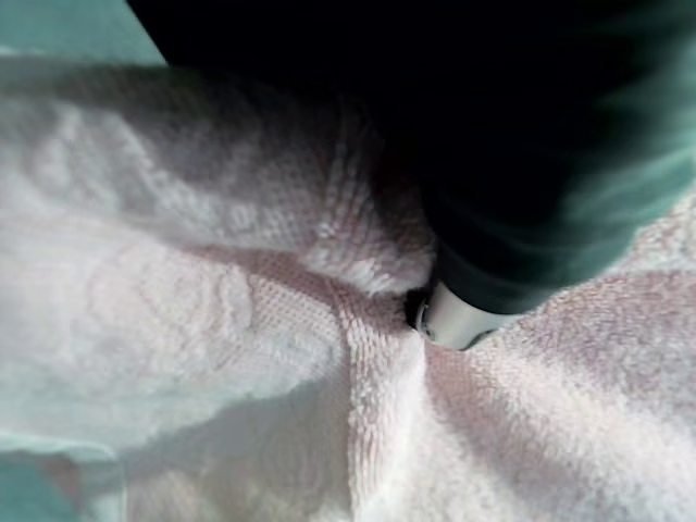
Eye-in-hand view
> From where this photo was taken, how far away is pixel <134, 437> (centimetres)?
16.0 centimetres
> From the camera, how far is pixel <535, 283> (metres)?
0.077 metres
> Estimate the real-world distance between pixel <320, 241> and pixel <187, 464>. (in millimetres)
134 millimetres
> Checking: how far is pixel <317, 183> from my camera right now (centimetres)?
10.2 centimetres
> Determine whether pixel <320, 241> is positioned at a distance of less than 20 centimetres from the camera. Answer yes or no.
Yes
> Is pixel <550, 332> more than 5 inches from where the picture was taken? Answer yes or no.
No
